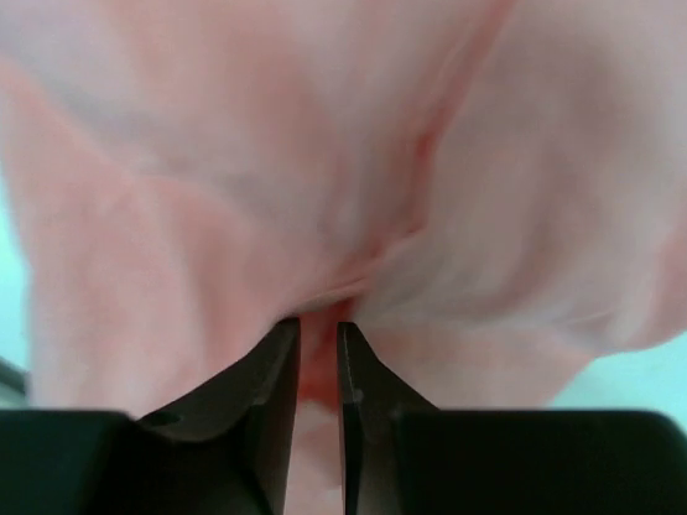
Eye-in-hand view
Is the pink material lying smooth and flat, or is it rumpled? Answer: Rumpled, with loose folds
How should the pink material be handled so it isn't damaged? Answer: Grip it gently and don't yank
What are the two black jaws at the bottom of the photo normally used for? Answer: They are used to grip and pick things up.
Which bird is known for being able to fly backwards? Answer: The hummingbird
Figure out whether point (645, 120) or the point at (250, 161) is nearer the camera. Answer: Point (645, 120)
